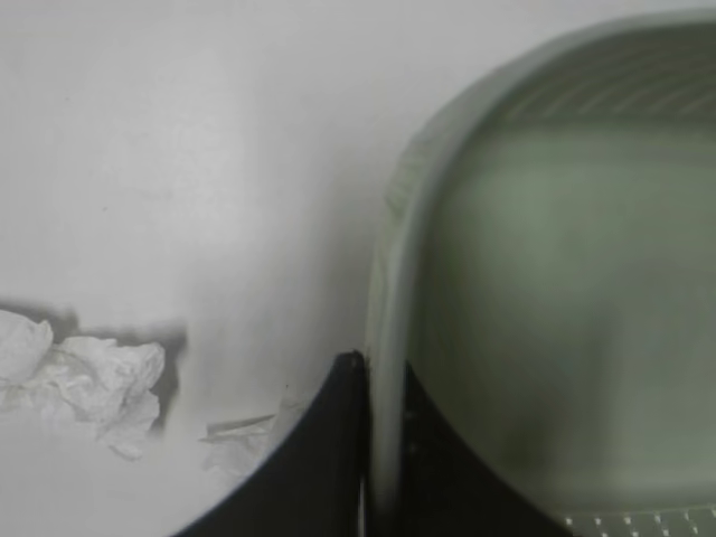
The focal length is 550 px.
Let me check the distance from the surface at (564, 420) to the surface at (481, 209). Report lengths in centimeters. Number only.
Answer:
7.3
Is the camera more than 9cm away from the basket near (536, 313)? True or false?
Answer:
True
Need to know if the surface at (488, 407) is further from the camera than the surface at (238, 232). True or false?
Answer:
False
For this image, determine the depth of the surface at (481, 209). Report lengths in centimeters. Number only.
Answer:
16.1
